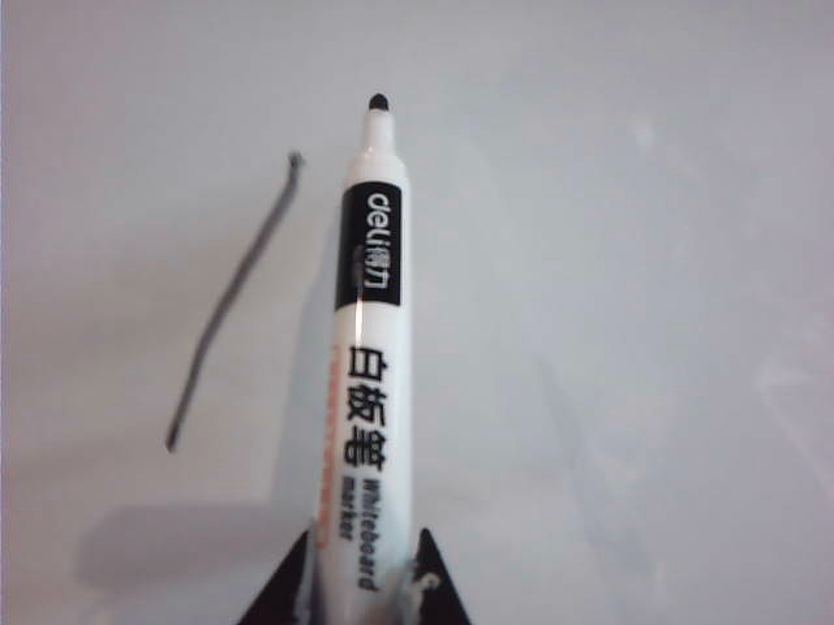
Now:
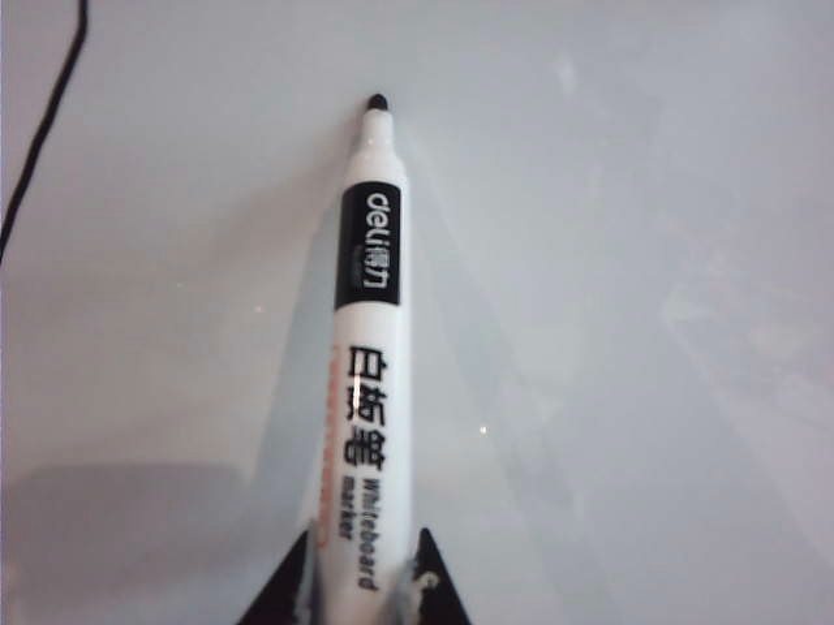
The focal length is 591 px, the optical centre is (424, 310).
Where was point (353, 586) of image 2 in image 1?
moved
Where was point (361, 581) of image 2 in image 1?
moved
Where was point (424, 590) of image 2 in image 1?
on the gripper
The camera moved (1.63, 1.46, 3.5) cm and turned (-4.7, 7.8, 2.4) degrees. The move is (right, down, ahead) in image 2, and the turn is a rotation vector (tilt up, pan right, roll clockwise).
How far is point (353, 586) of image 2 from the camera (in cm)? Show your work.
Same point in image 1: it moved, so can't triangulate
Estimated depth ≈ 8.6 cm
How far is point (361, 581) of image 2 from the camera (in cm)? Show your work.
Same point in image 1: it moved, so can't triangulate
Estimated depth ≈ 8.7 cm
